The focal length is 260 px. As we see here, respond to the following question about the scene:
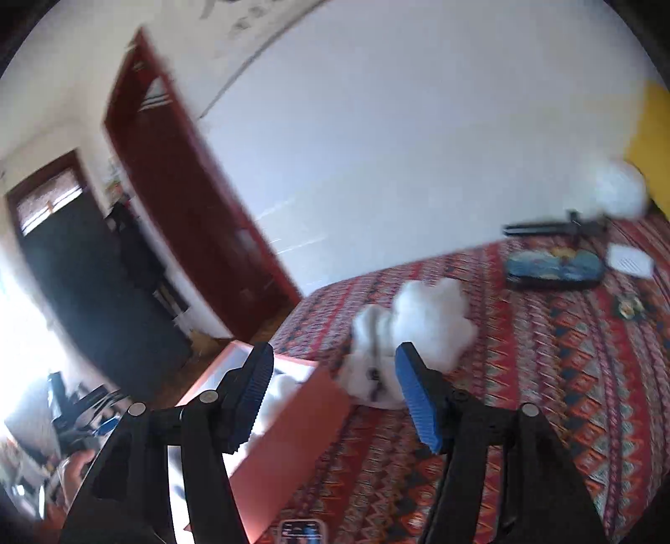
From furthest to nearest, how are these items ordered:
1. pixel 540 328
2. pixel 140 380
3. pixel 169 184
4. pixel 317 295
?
pixel 140 380
pixel 169 184
pixel 317 295
pixel 540 328

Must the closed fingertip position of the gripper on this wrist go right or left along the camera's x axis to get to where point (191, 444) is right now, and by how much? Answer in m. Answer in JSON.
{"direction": "left", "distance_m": 0.041}

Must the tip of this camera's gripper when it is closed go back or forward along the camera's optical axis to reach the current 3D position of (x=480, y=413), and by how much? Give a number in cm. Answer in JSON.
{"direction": "back", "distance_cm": 6.3}

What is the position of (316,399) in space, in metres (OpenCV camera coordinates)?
(-0.019, 0.160, 0.313)

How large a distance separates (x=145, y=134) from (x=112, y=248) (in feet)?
3.44

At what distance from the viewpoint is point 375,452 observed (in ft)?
0.94

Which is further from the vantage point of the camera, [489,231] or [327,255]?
[327,255]

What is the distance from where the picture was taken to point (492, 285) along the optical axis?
0.43 metres

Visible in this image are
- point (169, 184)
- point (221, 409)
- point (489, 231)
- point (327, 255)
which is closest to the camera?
point (221, 409)

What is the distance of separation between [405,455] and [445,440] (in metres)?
0.27

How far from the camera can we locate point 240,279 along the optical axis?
1774 millimetres

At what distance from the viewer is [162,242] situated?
1406 millimetres

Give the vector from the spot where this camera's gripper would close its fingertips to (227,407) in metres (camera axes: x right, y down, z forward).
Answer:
(-0.037, 0.008, -0.054)

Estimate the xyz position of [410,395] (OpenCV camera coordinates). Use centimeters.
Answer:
(3.2, 4.9, 9.5)

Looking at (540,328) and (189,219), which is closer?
(540,328)

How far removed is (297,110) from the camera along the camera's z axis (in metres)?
0.64

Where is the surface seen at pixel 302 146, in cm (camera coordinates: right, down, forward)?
(-8.8, -40.1, 71.1)

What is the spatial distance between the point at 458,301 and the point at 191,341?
2.34 m

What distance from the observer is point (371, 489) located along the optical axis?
9.43 inches

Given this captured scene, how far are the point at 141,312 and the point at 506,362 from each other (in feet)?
7.95

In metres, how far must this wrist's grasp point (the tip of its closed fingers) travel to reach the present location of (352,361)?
0.27

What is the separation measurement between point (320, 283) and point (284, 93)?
2.328 feet

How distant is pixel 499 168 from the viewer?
0.51 meters

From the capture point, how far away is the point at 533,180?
0.48 metres

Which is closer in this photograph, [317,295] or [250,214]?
[317,295]

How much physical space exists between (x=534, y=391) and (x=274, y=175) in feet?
2.91

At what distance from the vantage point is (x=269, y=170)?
2.654 feet
